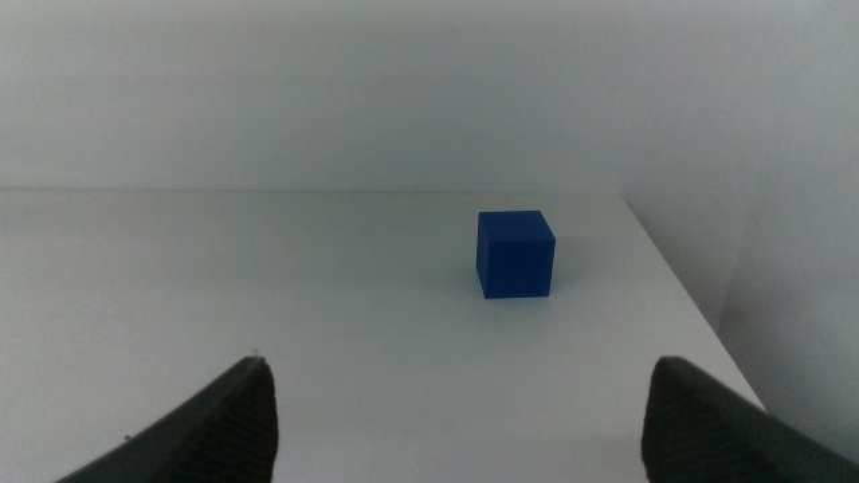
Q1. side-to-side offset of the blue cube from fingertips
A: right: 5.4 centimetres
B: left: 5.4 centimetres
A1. A

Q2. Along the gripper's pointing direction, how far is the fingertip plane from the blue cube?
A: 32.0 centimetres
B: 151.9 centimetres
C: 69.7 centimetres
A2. A

